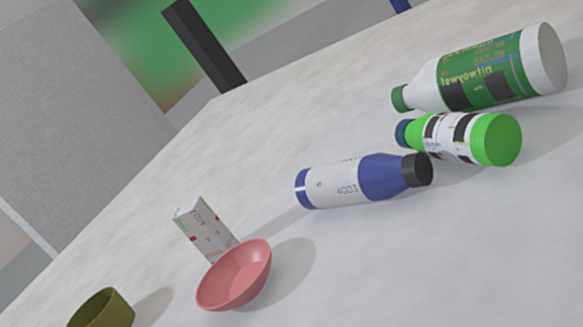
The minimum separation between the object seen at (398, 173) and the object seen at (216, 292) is 5.2 cm.
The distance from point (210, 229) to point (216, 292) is 6.9 cm.
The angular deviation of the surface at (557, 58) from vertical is 0°.
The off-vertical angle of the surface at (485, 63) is 48°.
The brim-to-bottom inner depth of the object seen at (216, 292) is 1.8 cm.
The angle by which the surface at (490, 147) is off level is 90°.
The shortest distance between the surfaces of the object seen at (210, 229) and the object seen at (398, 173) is 9.8 cm.
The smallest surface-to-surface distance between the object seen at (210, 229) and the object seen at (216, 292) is 2.3 cm.
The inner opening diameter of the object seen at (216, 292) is 8.3 cm.
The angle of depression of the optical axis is 21°.
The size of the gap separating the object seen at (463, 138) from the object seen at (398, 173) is 0.8 cm.
